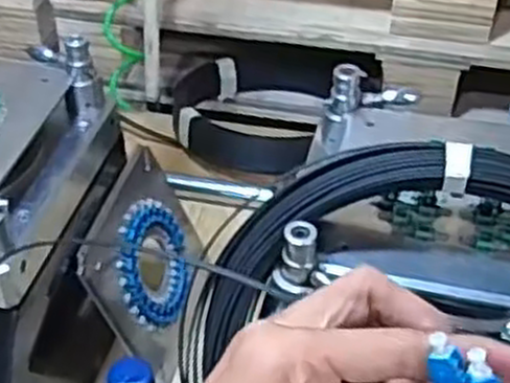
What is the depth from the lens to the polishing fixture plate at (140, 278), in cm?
75.8
